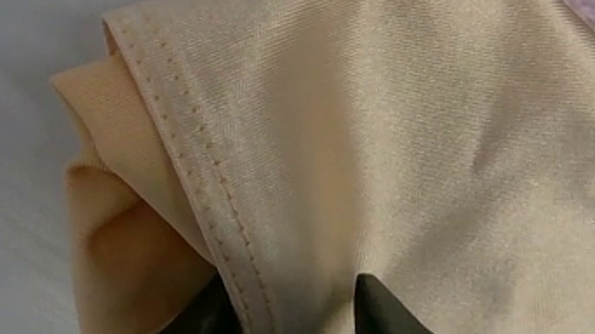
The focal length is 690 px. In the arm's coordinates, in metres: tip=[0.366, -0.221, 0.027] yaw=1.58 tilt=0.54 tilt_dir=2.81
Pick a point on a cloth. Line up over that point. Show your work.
Cloth: at (394, 110)
Spot straight below the gripper: (292, 292)
Error right in the picture ≈ 0.018 m
Error up in the picture ≈ 0.041 m
Picture right, in the arm's axes = (cos(yaw), sin(yaw)) = (cos(1.58), sin(1.58)) = (-0.009, 1.000)
Picture up, in the arm's axes = (-sin(yaw), cos(yaw)) = (-1.000, -0.009)
Move = error right × picture right + error up × picture up = 0.018 × (-0.009, 1.000) + 0.041 × (-1.000, -0.009) = (-0.041, 0.018) m
Goal = tip + move = (0.366, -0.221) + (-0.041, 0.018) = (0.325, -0.203) m
Length of the move = √((-0.041)² + 0.018²) = 0.045 m
Lined up already (within 0.02 m)? 0.045 ≥ 0.02, so no
